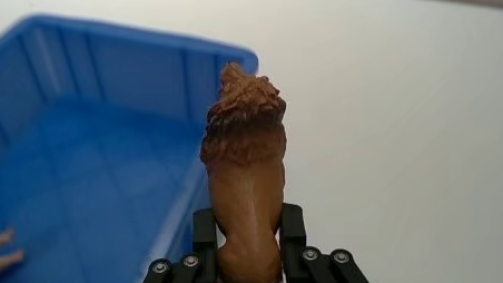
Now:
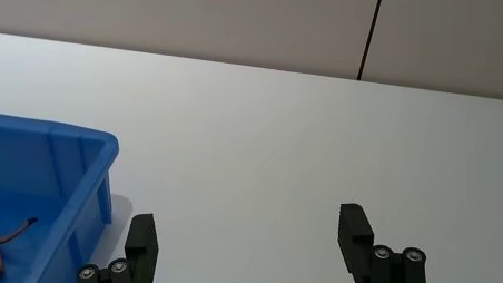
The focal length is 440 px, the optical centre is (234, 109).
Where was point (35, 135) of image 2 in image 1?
[168, 49]
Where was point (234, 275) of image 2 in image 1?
[382, 215]
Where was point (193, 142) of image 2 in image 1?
[323, 68]
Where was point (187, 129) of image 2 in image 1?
[315, 55]
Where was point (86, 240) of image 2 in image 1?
hidden
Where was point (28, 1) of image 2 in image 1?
out of view
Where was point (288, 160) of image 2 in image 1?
[434, 94]
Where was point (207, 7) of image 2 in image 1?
out of view
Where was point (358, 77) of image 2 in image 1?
out of view
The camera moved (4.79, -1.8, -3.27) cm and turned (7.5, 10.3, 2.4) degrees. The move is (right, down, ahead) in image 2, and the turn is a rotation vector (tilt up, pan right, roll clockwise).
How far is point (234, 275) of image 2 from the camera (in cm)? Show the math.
Match in image 1: (382, 215)
Lens distortion: small
Corrected for the turn = (382, 215) rotated by (-7.5, -10.3, -2.4) degrees = (307, 267)
Parallax in x = 307 - 234 = 73 px
Pixels from centre = 307 - 234 = 73 px
Depth = (focal length · move right - pixels from centre · move ahead) / parallax = (440 · 4.79 - 73 · (-3.27)) / 73 = (2107.6 - (-238.71)) / 73 = 2346.31 / 73 = 32.1 cm
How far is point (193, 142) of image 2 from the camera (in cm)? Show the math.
Match in image 1: (323, 68)
Lens distortion: small
Corrected for the turn = (323, 68) rotated by (-7.5, -10.3, -2.4) degrees = (242, 124)
Parallax in x = 242 - 193 = 49 px
Pixels from centre = 242 - 234 = 8 px
Depth = (focal length · move right - pixels from centre · move ahead) / parallax = (440 · 4.79 - 8 · (-3.27)) / 49 = (2107.6 - (-26.16)) / 49 = 2133.76 / 49 = 43.5 cm
